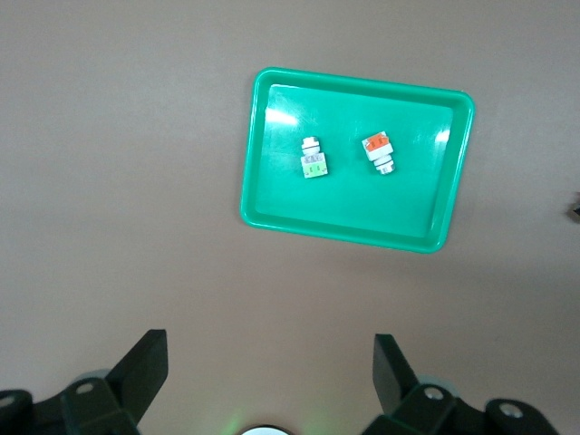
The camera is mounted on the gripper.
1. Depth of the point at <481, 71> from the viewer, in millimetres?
533mm
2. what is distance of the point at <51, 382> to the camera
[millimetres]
707mm
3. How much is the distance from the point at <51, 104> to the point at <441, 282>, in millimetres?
735mm
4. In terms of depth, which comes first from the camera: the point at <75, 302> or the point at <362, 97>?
the point at <362, 97>
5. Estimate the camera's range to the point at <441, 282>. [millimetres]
603mm
